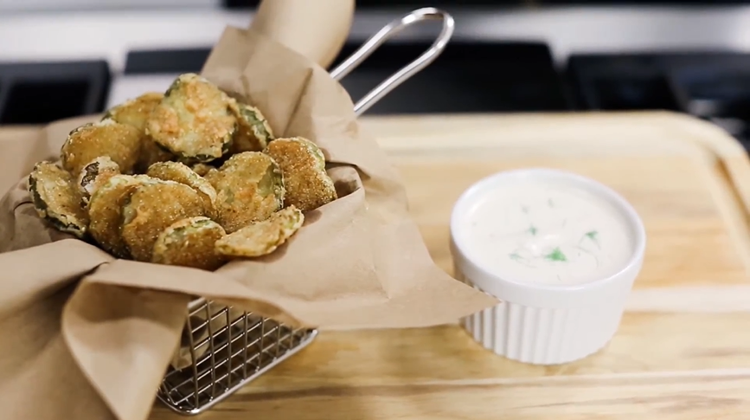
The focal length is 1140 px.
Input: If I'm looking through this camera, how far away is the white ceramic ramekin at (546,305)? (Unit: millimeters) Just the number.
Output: 440
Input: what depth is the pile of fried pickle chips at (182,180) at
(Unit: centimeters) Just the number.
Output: 41.2
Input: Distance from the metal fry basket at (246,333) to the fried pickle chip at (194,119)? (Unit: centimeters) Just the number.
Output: 8.4
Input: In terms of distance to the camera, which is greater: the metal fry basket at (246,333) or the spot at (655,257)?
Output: spot at (655,257)
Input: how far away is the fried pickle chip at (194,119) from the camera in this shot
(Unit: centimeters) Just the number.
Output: 43.5
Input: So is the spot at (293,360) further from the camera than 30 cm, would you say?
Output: yes
